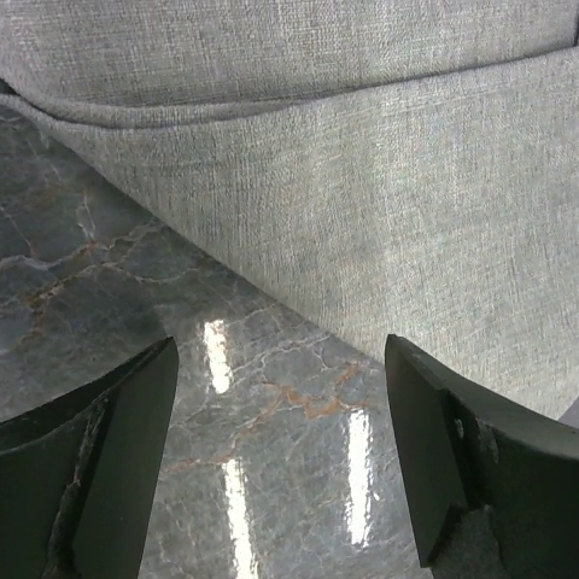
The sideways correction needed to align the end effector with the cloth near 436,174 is 61 mm to the right.
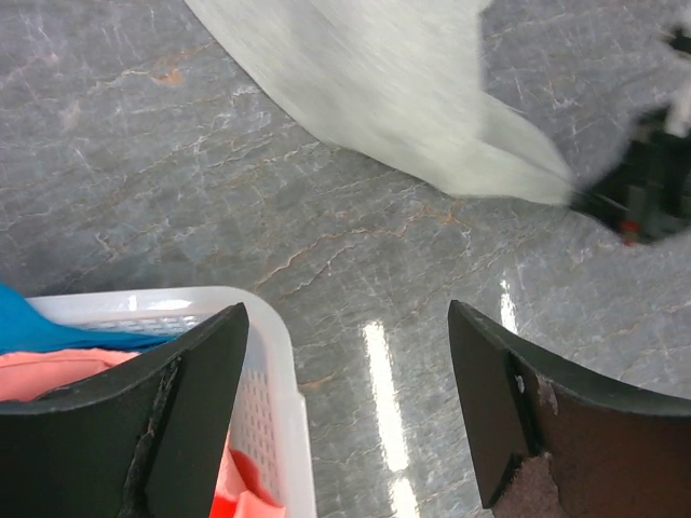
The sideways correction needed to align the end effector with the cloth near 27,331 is 155 mm to the left.
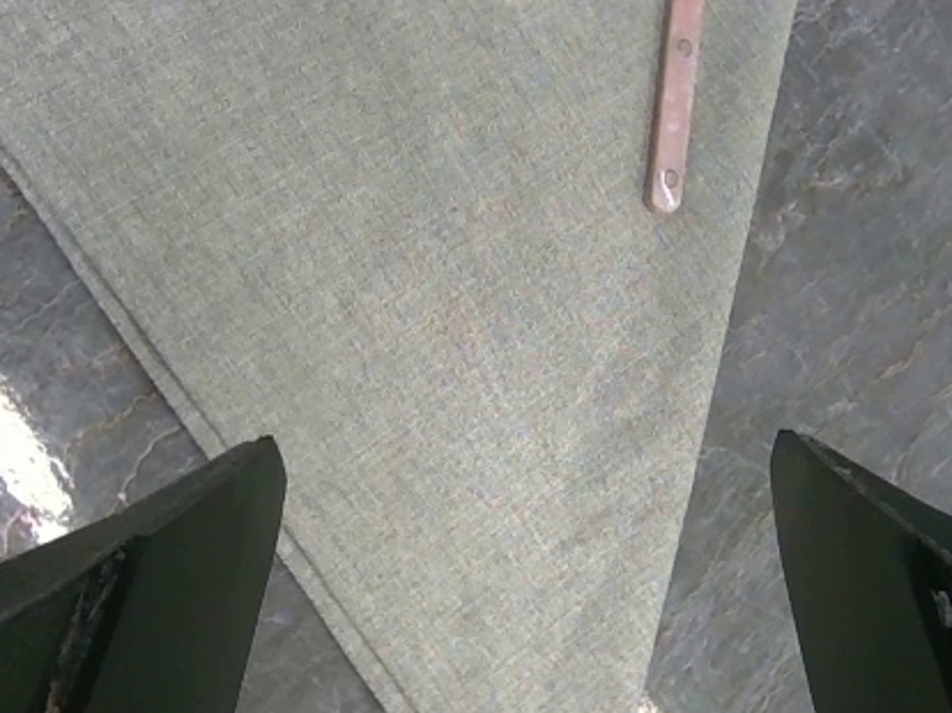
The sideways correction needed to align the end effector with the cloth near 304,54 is 67 mm to the left.
